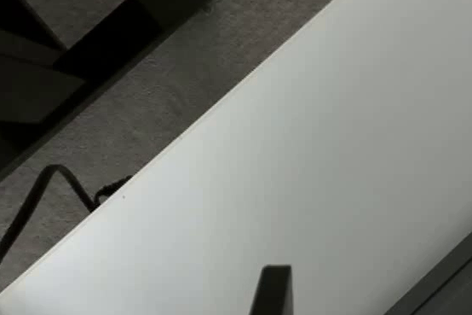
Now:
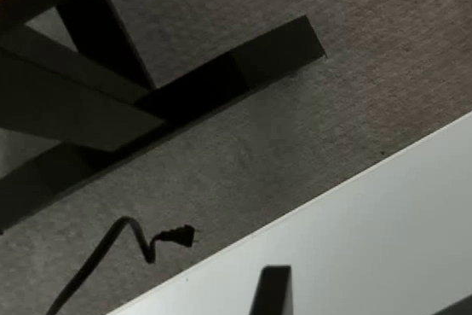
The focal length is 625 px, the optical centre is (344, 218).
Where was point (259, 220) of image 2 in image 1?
hidden
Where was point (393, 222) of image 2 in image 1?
[315, 96]
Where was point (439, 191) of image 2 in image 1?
[355, 55]
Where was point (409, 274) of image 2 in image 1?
[342, 145]
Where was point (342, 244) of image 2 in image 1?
[269, 129]
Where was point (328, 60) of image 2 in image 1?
out of view
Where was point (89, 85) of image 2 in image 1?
out of view
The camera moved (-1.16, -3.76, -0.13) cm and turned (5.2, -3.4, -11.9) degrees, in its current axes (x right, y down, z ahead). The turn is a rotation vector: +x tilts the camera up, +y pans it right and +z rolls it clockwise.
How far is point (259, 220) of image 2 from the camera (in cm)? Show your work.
Same point in image 1: hidden, so can't triangulate
Estimated depth ≈ 112.7 cm
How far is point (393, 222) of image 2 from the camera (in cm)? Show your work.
Same point in image 1: (315, 96)
Lens distortion: small
With the camera's turn undone = (315, 96) rotated by (-5.2, 3.4, 11.9) degrees = (372, 154)
Parallax in y = 154 - 222 = -68 px
Pixels from centre = 154 - 218 = -64 px
Depth = (focal length * move down - pixels from centre * move ahead) / parallax = (625 * (-3.76) - (-64) * (-0.13)) / (-68) = (-2350 - 8.32) / (-68) = -2358.32 / (-68) = 34.7 cm
